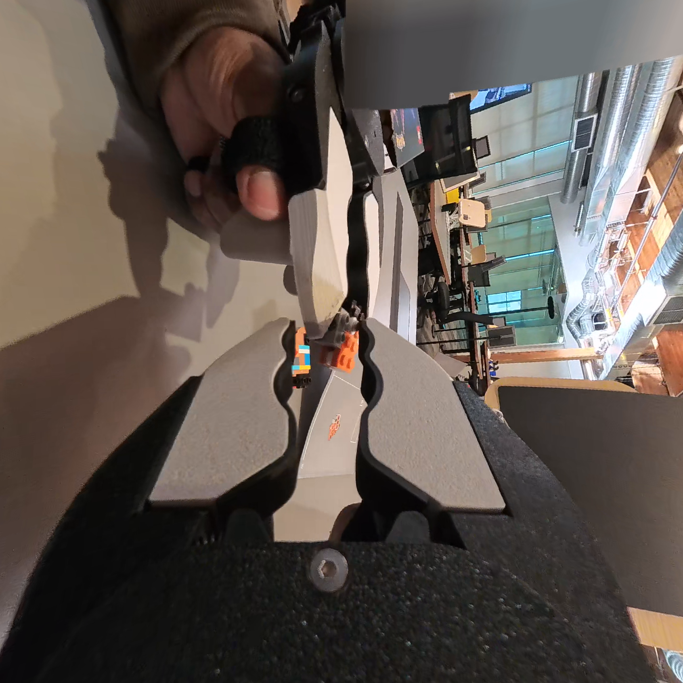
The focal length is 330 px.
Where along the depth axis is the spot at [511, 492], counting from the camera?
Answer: 2.6 in
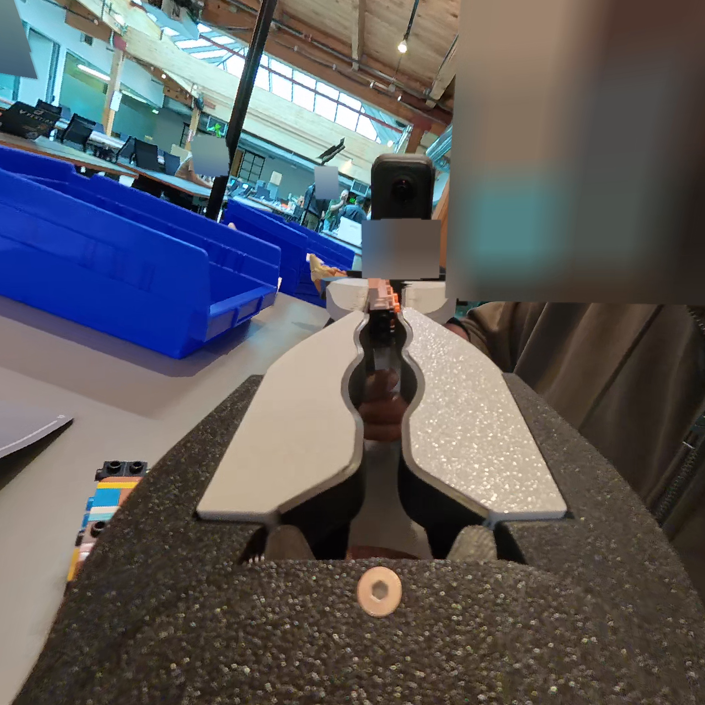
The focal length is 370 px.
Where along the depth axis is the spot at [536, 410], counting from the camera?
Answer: 3.2 in
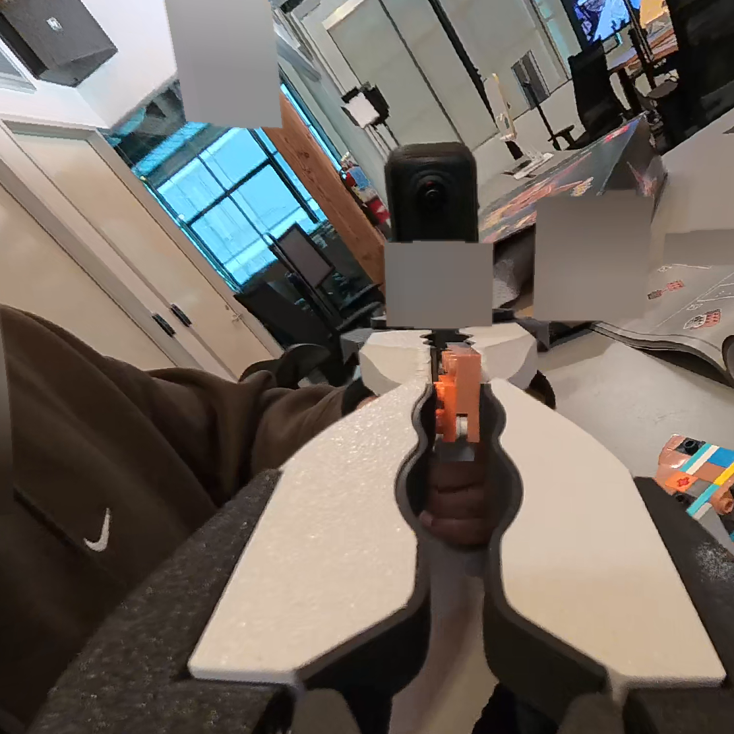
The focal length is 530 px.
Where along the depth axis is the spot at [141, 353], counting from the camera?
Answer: 129.3 in
